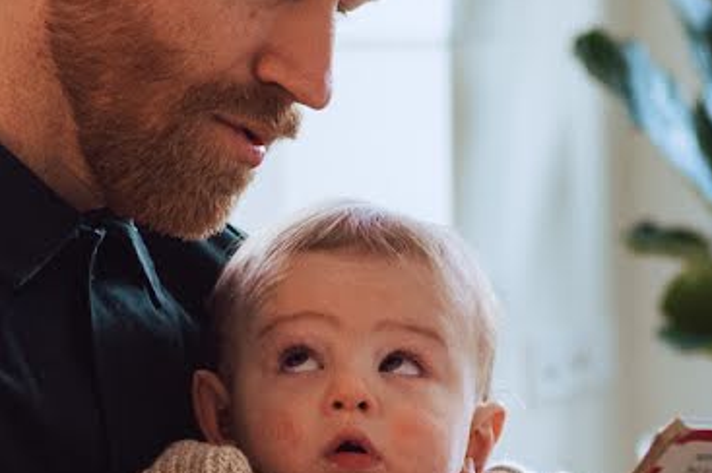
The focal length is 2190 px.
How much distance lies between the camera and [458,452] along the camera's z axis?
1640 mm

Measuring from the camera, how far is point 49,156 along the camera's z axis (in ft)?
5.19

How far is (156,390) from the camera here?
5.32 ft

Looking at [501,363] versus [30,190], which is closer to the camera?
[30,190]

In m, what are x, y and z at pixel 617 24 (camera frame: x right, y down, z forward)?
(0.46, -0.37, 3.94)

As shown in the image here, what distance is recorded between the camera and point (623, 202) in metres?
4.00

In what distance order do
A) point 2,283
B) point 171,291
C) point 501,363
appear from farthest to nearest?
point 501,363 > point 171,291 > point 2,283

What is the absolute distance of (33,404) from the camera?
4.80ft

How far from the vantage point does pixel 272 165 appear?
3298 mm

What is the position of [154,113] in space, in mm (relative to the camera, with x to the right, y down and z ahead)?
(-144, -88, 1562)

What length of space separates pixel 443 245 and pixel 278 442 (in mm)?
218

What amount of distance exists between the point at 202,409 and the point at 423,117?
1.82 meters

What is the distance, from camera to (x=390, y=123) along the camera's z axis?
341 centimetres

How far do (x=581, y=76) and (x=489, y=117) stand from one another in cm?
34

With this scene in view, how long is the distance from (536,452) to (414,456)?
218 cm

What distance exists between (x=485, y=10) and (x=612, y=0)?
1.50 feet

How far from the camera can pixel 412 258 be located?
5.44 ft

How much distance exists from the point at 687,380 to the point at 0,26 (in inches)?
101

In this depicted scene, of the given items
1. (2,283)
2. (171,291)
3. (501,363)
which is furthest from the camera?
(501,363)

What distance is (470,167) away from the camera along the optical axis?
3515 millimetres

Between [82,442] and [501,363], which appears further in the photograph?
[501,363]

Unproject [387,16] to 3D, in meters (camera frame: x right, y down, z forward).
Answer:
(0.05, -0.33, 3.38)
